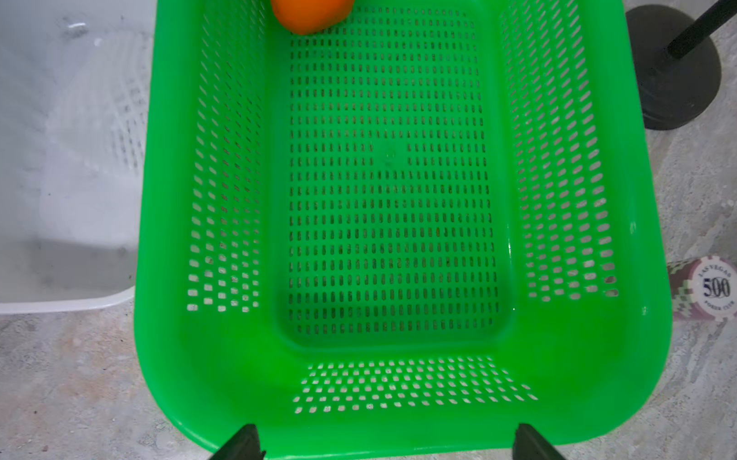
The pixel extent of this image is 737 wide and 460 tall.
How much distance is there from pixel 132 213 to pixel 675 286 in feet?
1.310

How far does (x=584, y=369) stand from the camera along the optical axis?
0.162 m

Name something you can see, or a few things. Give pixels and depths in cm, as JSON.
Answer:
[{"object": "green basket", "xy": [573, 399], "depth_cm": 14.6}]

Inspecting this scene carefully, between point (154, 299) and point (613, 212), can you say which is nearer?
point (154, 299)

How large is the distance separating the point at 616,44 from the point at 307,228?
23.0cm

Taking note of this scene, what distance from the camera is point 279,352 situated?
0.712 ft

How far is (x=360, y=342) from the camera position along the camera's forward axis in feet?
0.763

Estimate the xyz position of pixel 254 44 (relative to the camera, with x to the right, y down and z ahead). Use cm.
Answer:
(-8.6, -13.1, 25.5)

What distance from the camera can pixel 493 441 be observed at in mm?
133

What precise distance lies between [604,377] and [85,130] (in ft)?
1.305

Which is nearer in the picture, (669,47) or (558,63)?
(558,63)

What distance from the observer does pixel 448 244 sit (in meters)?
0.249

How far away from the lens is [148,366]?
0.139 metres

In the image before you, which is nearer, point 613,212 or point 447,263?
point 613,212

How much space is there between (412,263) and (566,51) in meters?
0.172

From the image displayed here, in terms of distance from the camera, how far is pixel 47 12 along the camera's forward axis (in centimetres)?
27.0

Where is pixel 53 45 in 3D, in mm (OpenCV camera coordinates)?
(-254, -138, 277)

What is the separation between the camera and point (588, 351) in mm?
168
